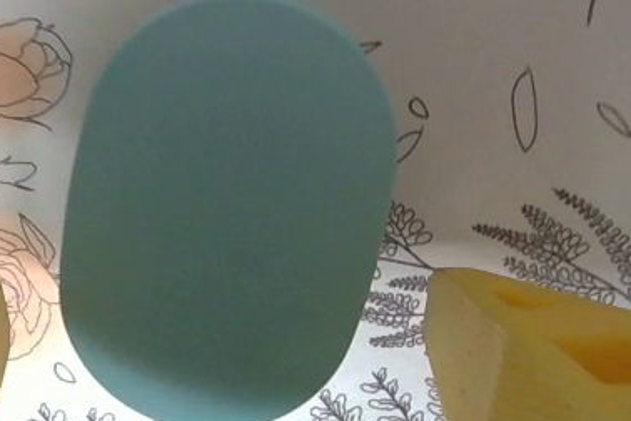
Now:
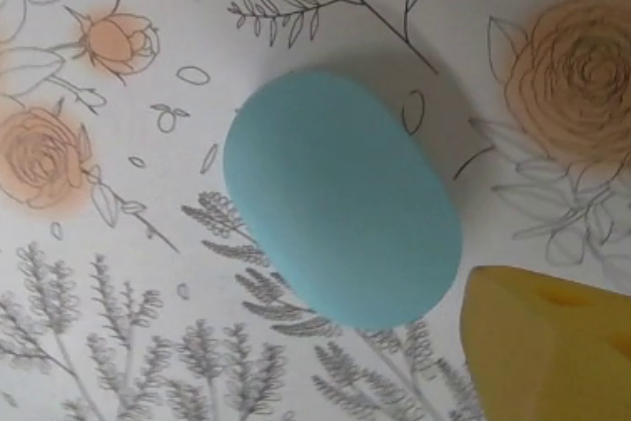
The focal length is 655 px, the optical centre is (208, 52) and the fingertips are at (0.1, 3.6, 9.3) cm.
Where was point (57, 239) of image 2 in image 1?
[71, 383]
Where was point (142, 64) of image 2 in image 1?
[58, 87]
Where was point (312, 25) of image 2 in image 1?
out of view
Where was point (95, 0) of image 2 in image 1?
out of view
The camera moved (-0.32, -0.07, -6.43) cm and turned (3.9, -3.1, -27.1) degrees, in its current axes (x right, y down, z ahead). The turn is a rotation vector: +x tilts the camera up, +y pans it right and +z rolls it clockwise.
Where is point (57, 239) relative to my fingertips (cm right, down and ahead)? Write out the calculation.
Same point in image 1: (71, 383)
Lens distortion: small
Corrected for the turn = (71, 383) rotated by (-3.9, 3.1, 27.1) degrees = (-45, 340)
Shift in x = -45 − 57 = -102 px
Pixels from centre = -45 − 208 = -253 px
Depth = (focal length × move right − pixels from centre × move ahead) ÷ shift = (655 × (-0.32) − (-253) × (-6.43)) ÷ (-102) = (-209.6 − 1626.79) ÷ (-102) = -1836.39 ÷ (-102) = 18.0 cm
Right of the camera = (x − centre x) × depth ÷ focal length = (57 − 208) × 18.0 ÷ 655 = -4.1 cm
Down from the camera = (y − centre y) × depth ÷ focal length = (239 − 52) × 18.0 ÷ 655 = 5.1 cm
Offset = (right, down, depth) − fingertips = (-4.1, 5.1, 18.0) − (0.1, 3.6, 9.3) = (-4.2, 1.5, 8.7) cm
Would the fingertips close on that exact spot? no
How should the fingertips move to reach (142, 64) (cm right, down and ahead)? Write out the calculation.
Same point in image 1: (58, 87)
Lens distortion: small
Corrected for the turn = (58, 87) rotated by (-3.9, 3.1, 27.1) degrees = (84, 66)
Shift in x = 84 − 142 = -58 px
Pixels from centre = 84 − 208 = -124 px
Depth = (focal length × move right − pixels from centre × move ahead) ÷ shift = (655 × (-0.32) − (-124) × (-6.43)) ÷ (-58) = (-209.6 − 797.32) ÷ (-58) = -1006.92 ÷ (-58) = 17.4 cm
Right of the camera = (x − centre x) × depth ÷ focal length = (142 − 208) × 17.4 ÷ 655 = -1.8 cm
Down from the camera = (y − centre y) × depth ÷ focal length = (64 − 52) × 17.4 ÷ 655 = 0.3 cm
Offset = (right, down, depth) − fingertips = (-1.8, 0.3, 17.4) − (0.1, 3.6, 9.3) = (-1.9, -3.3, 8.1) cm
Would the fingertips close on that exact spot? no
